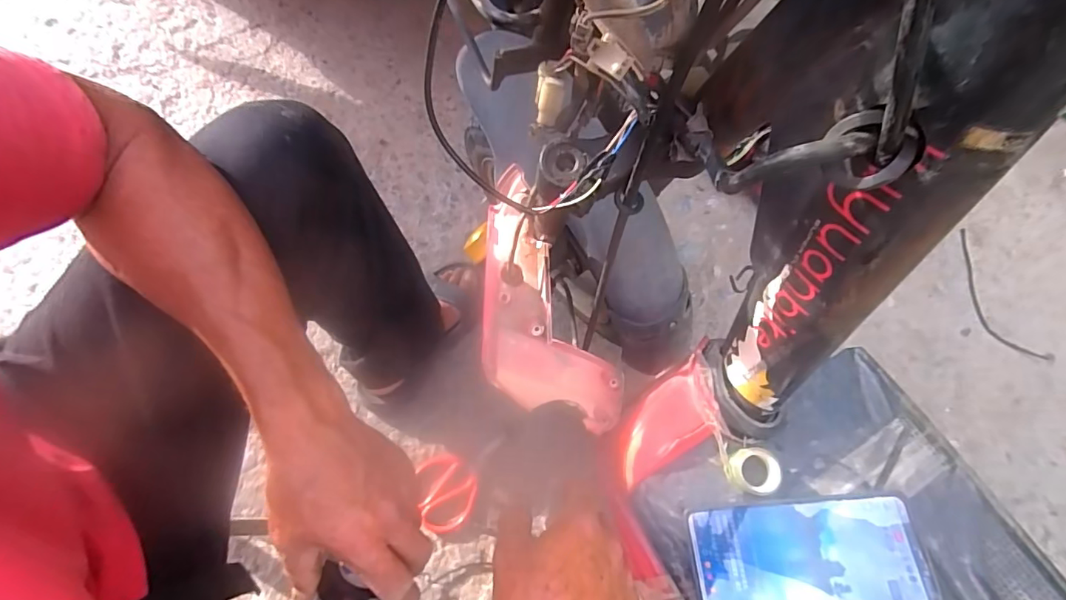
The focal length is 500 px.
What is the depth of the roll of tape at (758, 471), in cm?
40.6
